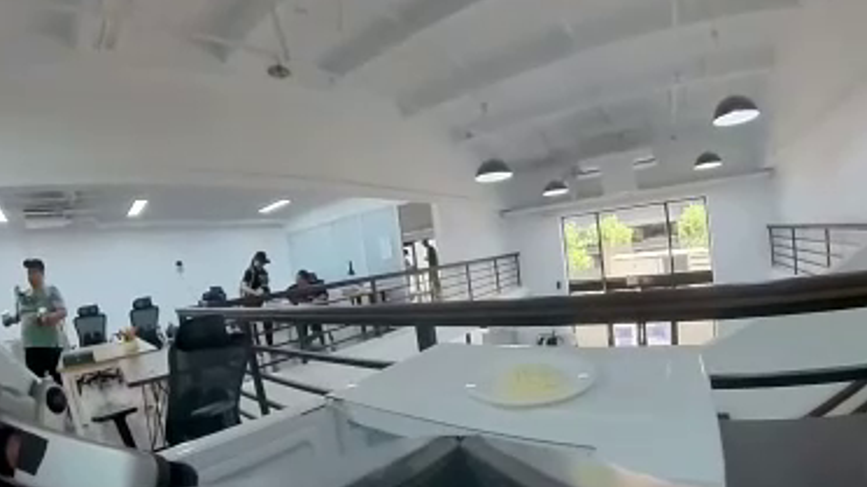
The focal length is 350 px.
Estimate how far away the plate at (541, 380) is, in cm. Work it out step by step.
Actual size ≈ 12.6 cm
Edges: (485, 380), (593, 380)
Apparent size = 593 - 485 = 108 px
Depth = focal length · actual size / apparent size = 350 · 12.6 / 108 = 40.8 cm
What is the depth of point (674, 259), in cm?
593.6
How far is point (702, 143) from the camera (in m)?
5.432
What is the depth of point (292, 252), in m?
5.933
